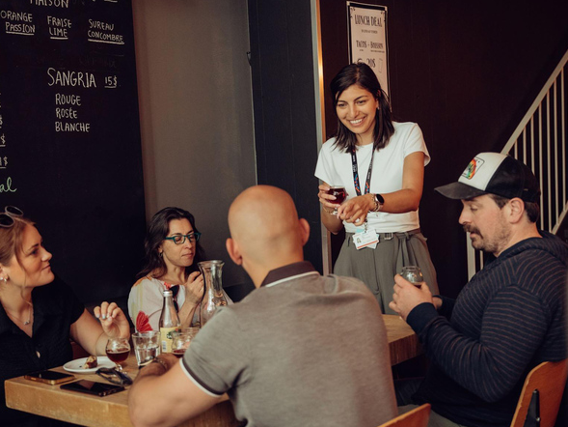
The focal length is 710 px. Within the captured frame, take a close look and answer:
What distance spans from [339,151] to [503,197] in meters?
1.24

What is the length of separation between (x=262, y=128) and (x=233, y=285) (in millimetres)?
987

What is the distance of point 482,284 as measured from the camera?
219 cm

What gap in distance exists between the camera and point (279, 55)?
170 inches

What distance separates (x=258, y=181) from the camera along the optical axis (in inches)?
178

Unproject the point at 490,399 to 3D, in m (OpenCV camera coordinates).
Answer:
(0.58, 0.52, 2.01)

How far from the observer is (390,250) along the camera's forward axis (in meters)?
3.28

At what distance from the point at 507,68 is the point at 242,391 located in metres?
5.08

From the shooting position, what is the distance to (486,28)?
18.9 feet

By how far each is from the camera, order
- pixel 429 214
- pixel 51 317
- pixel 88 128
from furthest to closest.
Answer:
pixel 429 214
pixel 88 128
pixel 51 317

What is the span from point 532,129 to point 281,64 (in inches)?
81.3

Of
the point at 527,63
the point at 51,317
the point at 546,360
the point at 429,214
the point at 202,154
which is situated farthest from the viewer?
the point at 527,63

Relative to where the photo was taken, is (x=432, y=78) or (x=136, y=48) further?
(x=432, y=78)

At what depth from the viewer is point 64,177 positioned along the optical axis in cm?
343

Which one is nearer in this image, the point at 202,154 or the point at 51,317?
the point at 51,317

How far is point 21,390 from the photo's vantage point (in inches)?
84.5

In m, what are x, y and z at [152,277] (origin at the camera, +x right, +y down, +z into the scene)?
(-0.61, 0.30, 3.33)

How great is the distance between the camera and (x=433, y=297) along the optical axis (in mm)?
2678

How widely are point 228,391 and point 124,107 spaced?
7.66ft

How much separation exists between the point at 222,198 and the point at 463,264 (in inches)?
84.4

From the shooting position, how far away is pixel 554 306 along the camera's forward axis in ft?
6.52

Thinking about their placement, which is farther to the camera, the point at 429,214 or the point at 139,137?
the point at 429,214

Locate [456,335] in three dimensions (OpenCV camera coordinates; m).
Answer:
(0.51, 0.36, 2.10)
